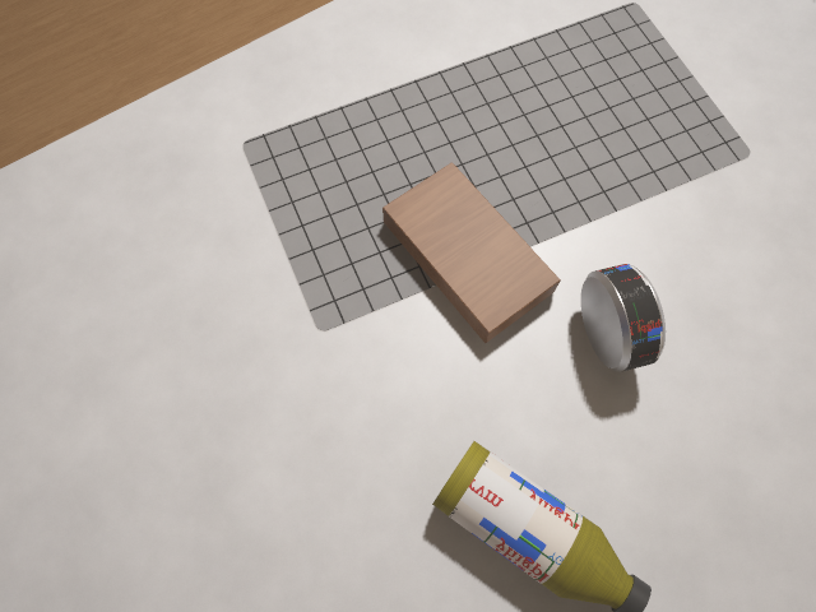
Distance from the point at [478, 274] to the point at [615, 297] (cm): 11.9
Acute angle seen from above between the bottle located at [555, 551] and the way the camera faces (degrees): 54
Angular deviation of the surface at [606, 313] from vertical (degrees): 0
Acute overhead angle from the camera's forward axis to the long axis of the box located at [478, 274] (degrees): 36
